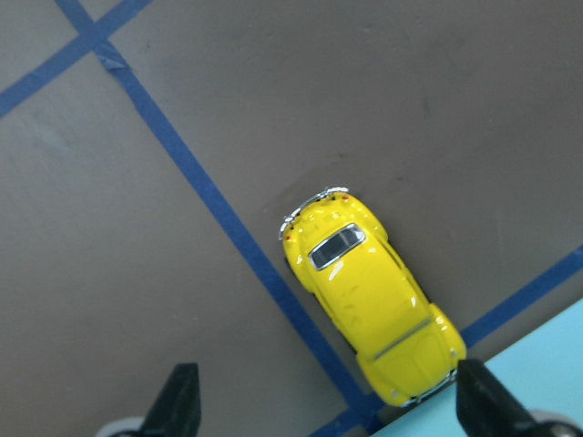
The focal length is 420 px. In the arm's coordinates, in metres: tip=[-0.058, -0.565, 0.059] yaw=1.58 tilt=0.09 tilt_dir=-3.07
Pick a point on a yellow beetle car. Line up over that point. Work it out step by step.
Yellow beetle car: pixel (341, 255)
Going straight down, the gripper lands at: (318, 331)
Gap right in the image ~ 0.009 m
Gap up in the image ~ 0.043 m
Image right, in the arm's axes = (cos(yaw), sin(yaw)) = (cos(1.58), sin(1.58)) = (-0.009, 1.000)
Image up, in the arm's axes = (-sin(yaw), cos(yaw)) = (-1.000, -0.009)
Move = gap right * image right + gap up * image up = 0.009 * (-0.009, 1.000) + 0.043 * (-1.000, -0.009) = (-0.043, 0.009) m
New position = tip + move = (-0.058, -0.565) + (-0.043, 0.009) = (-0.101, -0.556) m
Distance to move = sqrt((-0.043)**2 + 0.009**2) = 0.044 m
Lined up to begin with (within 0.02 m)? 0.044 >= 0.02, so no
